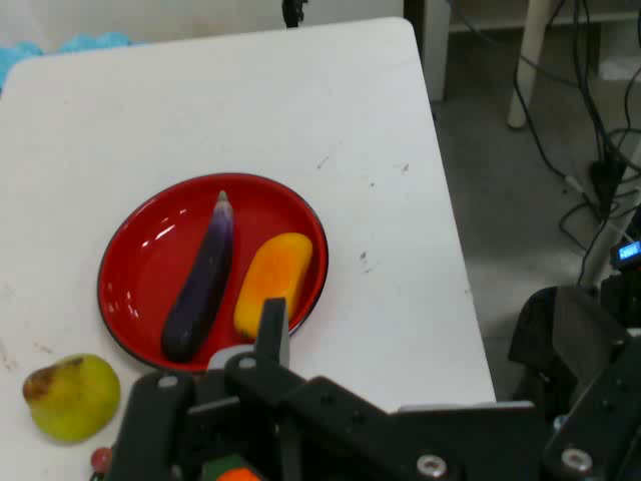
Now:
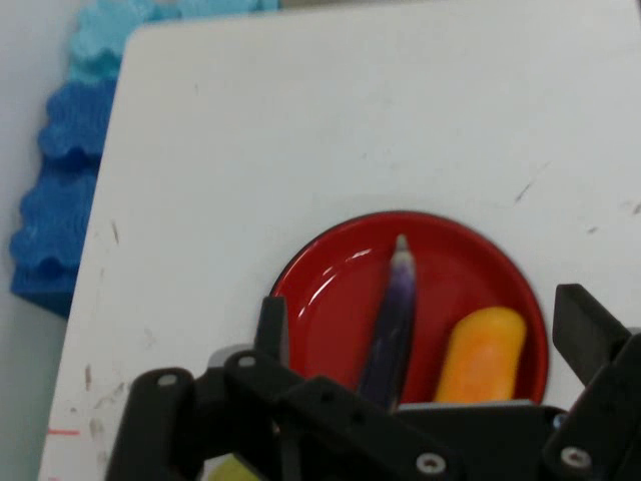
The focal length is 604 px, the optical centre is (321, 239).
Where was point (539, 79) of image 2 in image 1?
[338, 87]
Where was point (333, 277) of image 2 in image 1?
[168, 228]
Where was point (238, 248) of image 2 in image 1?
[91, 216]
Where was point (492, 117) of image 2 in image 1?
[302, 113]
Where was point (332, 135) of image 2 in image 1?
[176, 131]
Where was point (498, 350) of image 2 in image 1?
[287, 258]
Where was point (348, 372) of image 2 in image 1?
[176, 297]
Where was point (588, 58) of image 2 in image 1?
[374, 72]
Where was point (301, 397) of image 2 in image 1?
on the gripper
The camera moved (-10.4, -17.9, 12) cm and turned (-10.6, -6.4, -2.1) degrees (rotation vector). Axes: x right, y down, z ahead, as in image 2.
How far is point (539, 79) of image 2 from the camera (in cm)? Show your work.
Same point in image 1: (338, 87)
Lens distortion: small
Corrected for the turn = (338, 87) rotated by (10.6, 6.4, 2.1) degrees = (418, -39)
Shift in x = 418 - 539 = -121 px
Pixels from centre = 418 - 321 = 97 px
Depth = (focal length * move right - pixels from centre * move ahead) / shift = (604 * (-10.4) - 97 * 12) / (-121) = (-6281.6 - 1164) / (-121) = -7445.6 / (-121) = 61.5 cm
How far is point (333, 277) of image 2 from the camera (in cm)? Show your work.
Same point in image 1: (168, 228)
Lens distortion: small
Corrected for the turn = (168, 228) rotated by (10.6, 6.4, 2.1) degrees = (238, 112)
Shift in y = 112 - 277 = -165 px
Pixels from centre = 112 - 239 = -127 px
Depth = (focal length * move down - pixels from centre * move ahead) / shift = (604 * (-17.9) - (-127) * 12) / (-165) = (-10811.6 - (-1524)) / (-165) = -9287.6 / (-165) = 56.3 cm
